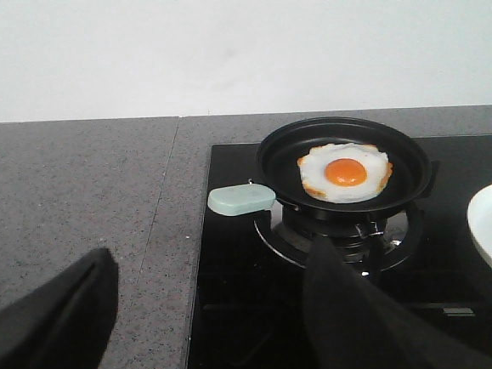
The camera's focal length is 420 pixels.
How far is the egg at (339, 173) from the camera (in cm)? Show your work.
Actual size ≈ 9.1 cm
Edge pixels: (300, 175), (392, 171)
Size in the image = √((392 − 300)² + (175 − 171)²) = 92 px
Distance = focal length × actual size / size in the image = 420 × 9.1 / 92 = 41.5 cm
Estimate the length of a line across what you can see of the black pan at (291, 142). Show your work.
Actual size ≈ 15.9 cm
Edge pixels: (258, 166), (431, 171)
Size in the image = √((431 − 258)² + (171 − 166)²) = 173 px
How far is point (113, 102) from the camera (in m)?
0.70
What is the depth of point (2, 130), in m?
0.71
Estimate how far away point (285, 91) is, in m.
0.67
